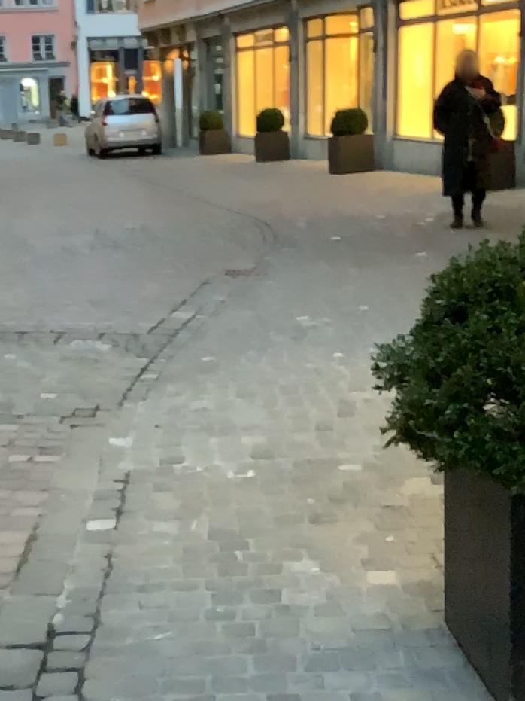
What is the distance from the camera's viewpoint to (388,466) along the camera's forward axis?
13.9ft

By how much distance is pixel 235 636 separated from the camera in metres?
2.98

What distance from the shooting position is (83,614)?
3136mm

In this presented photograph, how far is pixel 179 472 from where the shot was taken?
169 inches

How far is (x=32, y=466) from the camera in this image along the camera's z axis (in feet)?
14.3

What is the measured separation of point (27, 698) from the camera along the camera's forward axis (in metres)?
2.68

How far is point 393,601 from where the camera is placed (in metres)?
3.15

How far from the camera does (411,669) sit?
276 cm

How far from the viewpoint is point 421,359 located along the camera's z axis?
2551 millimetres
